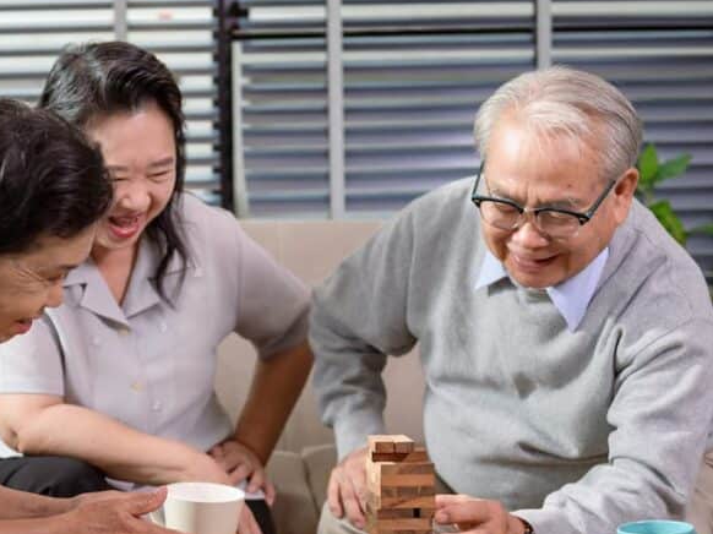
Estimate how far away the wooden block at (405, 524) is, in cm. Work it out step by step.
Endpoints: (372, 524), (432, 524)
Actual span ~ 6.2 cm
Span in pixels = 432 - 372 = 60 px
Focal length ~ 2540 px
Depth = focal length * actual span / span in pixels = 2540 * 6.2 / 60 = 262.5 cm
